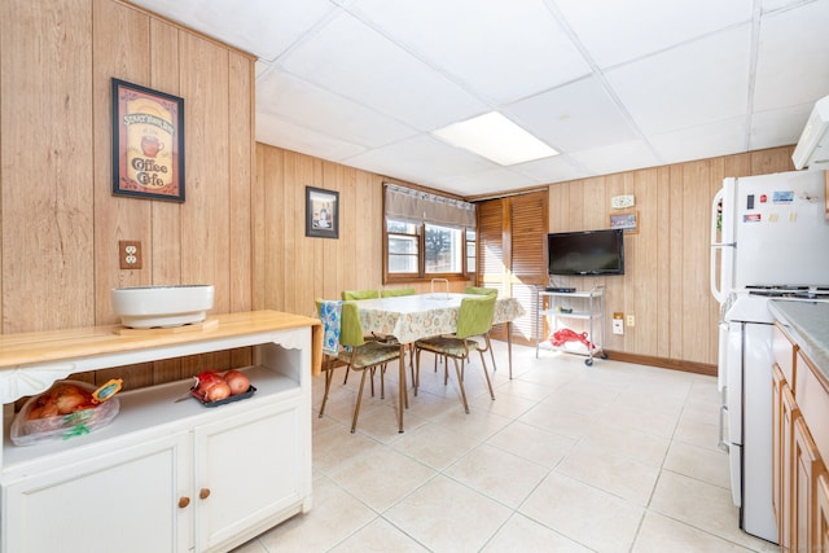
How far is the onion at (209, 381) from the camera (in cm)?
138.4
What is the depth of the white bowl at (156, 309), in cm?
128.0
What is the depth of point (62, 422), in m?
1.091
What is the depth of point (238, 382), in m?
1.427
